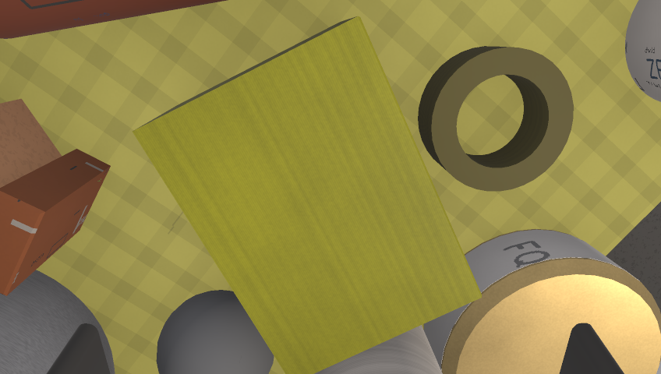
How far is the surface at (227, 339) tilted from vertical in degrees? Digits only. 41
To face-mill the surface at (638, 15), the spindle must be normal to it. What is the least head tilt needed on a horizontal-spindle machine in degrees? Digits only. 7
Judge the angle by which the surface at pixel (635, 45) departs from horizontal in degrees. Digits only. 83
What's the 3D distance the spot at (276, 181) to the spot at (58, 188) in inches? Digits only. 2.7
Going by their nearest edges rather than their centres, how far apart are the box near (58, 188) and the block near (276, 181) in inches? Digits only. 1.3
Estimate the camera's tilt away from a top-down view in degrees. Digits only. 18
